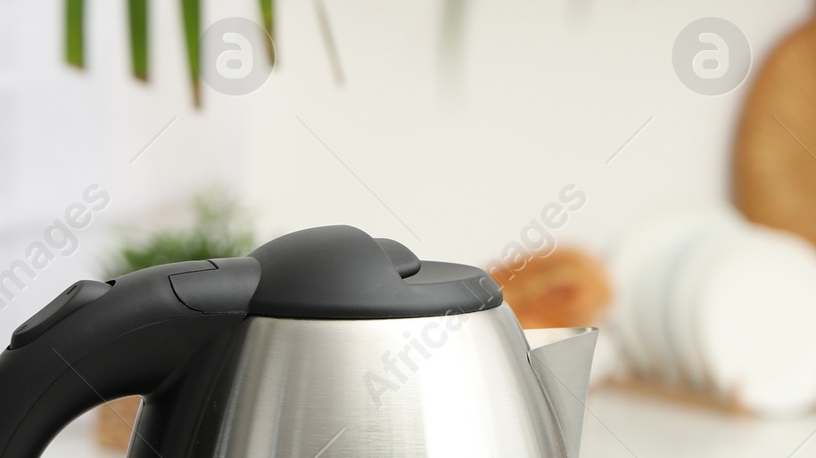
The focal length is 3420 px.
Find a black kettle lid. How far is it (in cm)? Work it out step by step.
Pixel: (363, 279)
Edge pixels: (262, 270), (499, 290)
Apparent span = sqrt((499 - 262)**2 + (290 - 270)**2) = 238 px
Physical span ~ 6.8 cm
Depth = focal length * physical span / apparent span = 3420 * 6.8 / 238 = 97.7 cm
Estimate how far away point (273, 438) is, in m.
0.965
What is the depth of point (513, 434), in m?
0.988
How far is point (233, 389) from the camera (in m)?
0.974
